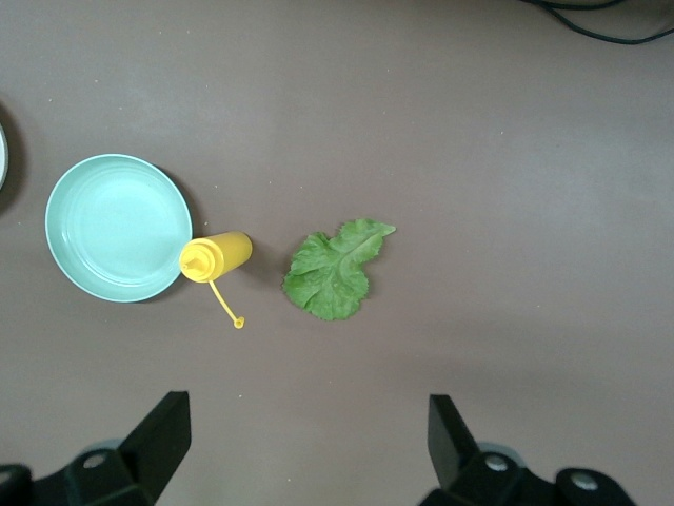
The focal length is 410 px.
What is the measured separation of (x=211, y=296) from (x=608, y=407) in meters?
0.595

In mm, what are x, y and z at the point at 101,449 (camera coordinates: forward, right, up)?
(110, -65, -53)

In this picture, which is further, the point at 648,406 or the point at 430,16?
the point at 648,406

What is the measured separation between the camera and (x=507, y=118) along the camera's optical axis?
535 mm

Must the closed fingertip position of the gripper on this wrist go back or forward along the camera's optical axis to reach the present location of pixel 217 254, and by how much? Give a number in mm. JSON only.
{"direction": "forward", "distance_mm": 265}

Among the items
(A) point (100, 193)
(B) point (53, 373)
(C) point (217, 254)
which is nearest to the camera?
(C) point (217, 254)

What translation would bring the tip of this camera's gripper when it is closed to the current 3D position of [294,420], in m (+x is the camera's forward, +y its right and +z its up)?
(0.437, -0.056, -0.185)

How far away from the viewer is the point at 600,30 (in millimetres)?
517

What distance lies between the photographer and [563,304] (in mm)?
567

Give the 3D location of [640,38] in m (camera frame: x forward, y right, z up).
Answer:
(0.518, 0.385, 0.277)

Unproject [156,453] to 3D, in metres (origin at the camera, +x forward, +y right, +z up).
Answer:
(0.122, -0.055, -0.060)

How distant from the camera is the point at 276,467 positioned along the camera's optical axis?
0.612 m

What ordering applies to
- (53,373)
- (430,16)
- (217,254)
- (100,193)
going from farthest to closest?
(53,373) > (100,193) > (430,16) > (217,254)

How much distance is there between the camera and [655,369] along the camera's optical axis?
22.73 inches

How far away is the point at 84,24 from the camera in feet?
1.743

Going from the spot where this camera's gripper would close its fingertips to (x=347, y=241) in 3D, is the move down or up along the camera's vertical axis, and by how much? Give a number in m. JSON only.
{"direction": "up", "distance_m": 0.077}

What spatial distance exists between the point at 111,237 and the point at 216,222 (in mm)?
149

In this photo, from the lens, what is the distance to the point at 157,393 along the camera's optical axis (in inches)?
23.62

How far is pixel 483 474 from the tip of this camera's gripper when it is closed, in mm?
79

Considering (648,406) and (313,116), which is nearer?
(313,116)

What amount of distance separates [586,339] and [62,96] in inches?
31.40

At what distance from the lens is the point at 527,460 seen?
1.972 ft

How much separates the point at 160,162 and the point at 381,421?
0.482 metres

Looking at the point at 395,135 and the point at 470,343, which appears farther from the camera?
the point at 470,343

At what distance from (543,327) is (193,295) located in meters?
0.499

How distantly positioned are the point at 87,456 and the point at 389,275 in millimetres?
482

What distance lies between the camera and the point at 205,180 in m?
0.556
